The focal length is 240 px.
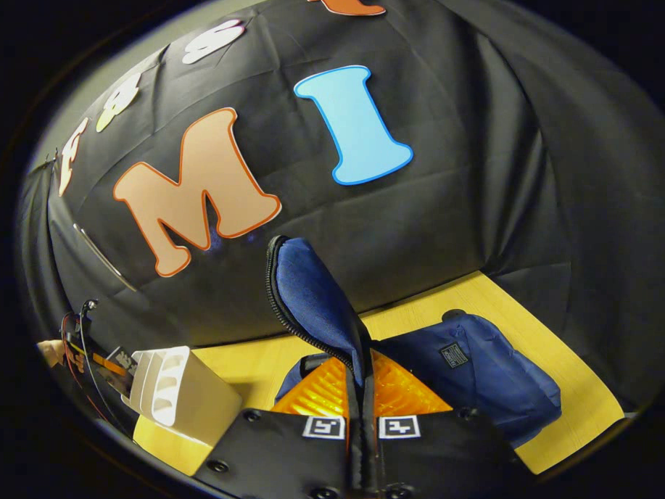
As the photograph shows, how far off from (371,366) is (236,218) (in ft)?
1.370

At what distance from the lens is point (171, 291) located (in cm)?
51.7

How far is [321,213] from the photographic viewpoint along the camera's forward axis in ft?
1.450

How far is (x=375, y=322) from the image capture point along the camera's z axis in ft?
1.708

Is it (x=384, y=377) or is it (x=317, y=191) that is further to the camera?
(x=317, y=191)

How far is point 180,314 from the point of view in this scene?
0.563 metres

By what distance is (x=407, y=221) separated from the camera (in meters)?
0.448

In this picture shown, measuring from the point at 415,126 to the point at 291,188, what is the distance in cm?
27.5

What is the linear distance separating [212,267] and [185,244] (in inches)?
3.57

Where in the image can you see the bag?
(518, 386)

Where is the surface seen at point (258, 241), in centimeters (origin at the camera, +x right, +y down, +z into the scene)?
(-15.3, -1.8, 46.3)

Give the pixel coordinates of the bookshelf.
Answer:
[182,390]

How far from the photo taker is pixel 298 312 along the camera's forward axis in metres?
0.106

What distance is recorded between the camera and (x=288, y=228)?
1.487 feet

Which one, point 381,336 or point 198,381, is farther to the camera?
point 381,336

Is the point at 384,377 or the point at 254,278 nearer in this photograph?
the point at 384,377

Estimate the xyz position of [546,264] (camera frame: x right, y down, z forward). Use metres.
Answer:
(0.612, 0.044, 0.458)

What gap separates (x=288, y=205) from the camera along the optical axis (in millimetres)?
433

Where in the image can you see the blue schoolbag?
(486,379)

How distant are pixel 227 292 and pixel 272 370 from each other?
248mm
